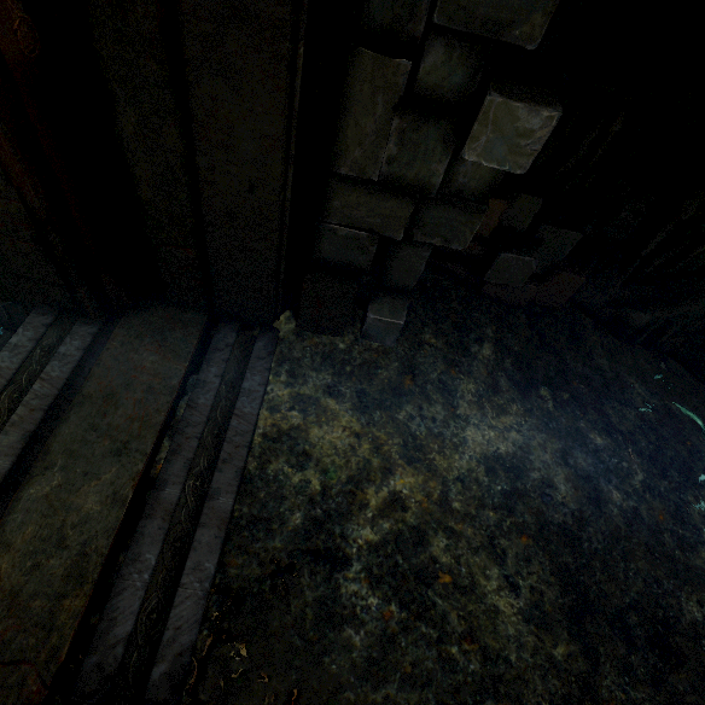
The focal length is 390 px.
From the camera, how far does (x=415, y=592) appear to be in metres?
2.34

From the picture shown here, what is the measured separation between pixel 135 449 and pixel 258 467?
776mm

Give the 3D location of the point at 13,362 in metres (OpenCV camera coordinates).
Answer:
(-2.28, 0.07, 2.56)

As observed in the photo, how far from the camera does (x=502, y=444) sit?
122 inches

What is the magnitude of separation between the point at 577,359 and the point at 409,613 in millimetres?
2894

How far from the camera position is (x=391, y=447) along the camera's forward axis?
2.86 metres

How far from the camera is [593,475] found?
3147 millimetres

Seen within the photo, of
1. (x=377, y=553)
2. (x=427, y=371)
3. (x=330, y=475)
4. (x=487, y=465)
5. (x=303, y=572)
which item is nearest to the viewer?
(x=303, y=572)

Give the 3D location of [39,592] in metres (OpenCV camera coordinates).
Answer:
(-1.58, 1.21, 1.92)

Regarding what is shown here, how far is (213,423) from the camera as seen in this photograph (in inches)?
104

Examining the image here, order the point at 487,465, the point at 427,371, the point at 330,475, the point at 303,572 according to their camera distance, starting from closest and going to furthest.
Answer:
1. the point at 303,572
2. the point at 330,475
3. the point at 487,465
4. the point at 427,371

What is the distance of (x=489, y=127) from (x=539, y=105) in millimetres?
213

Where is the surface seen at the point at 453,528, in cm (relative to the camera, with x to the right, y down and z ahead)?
(67, 118, 261)

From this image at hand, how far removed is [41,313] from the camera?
2.80m

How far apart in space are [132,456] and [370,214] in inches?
84.7

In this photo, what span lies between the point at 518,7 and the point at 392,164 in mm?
844

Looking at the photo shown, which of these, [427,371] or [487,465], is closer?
[487,465]

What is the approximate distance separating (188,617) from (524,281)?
10.9 ft

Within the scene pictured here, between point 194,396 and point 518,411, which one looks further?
point 518,411

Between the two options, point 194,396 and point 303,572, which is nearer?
point 303,572

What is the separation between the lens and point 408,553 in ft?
8.06

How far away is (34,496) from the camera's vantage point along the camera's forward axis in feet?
7.04

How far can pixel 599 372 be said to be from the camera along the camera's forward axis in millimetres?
3922
